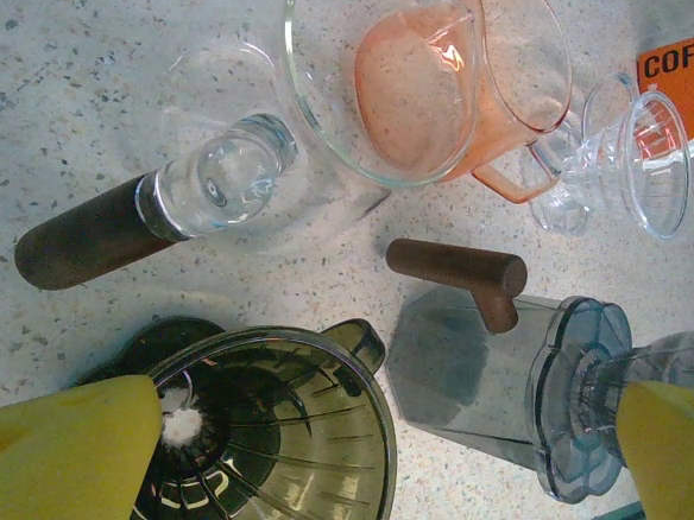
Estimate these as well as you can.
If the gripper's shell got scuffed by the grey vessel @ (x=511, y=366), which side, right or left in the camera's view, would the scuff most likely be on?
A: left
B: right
B
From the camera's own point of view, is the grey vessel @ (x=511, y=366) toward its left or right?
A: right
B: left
A
